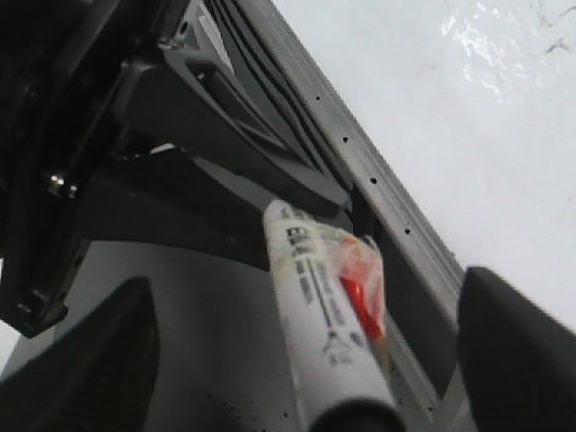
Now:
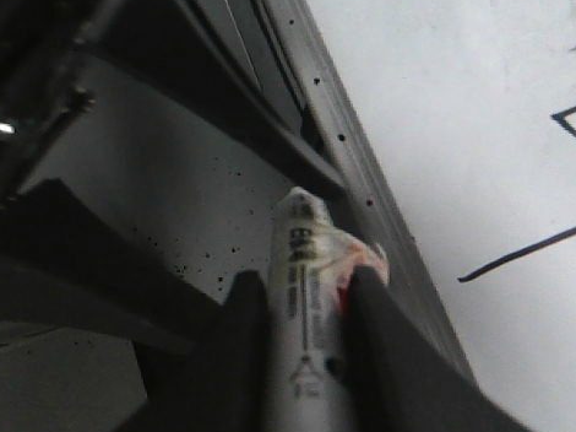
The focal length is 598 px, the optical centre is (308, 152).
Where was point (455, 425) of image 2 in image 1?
on the gripper
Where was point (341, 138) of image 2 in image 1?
[373, 181]
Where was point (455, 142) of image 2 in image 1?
[470, 156]
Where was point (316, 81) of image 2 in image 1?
[345, 139]
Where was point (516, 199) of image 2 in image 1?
[534, 189]
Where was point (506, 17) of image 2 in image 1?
[490, 42]
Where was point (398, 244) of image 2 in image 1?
[440, 262]
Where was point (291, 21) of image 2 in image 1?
[317, 97]
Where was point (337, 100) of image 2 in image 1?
[365, 150]
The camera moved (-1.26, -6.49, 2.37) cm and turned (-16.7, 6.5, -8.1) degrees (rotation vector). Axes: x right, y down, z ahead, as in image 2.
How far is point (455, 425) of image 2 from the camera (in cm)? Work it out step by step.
Match in image 1: it moves with the camera, so can't triangulate
Estimated depth ≈ 6.6 cm
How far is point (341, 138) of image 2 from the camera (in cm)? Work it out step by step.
Match in image 1: (373, 181)
Lens distortion: small
Without the rotation = (373, 181) rotated by (16.7, -6.5, 8.1) degrees = (313, 9)
Shift in y = 9 − 138 = -129 px
Pixels from centre = 9 − 152 = -143 px
Depth = (focal length × move down − pixels from centre × move ahead) ÷ shift = (598 × (-6.49) − (-143) × 2.37) ÷ (-129) = (-3881.02 − (-338.91)) ÷ (-129) = -3542.11 ÷ (-129) = 27.5 cm
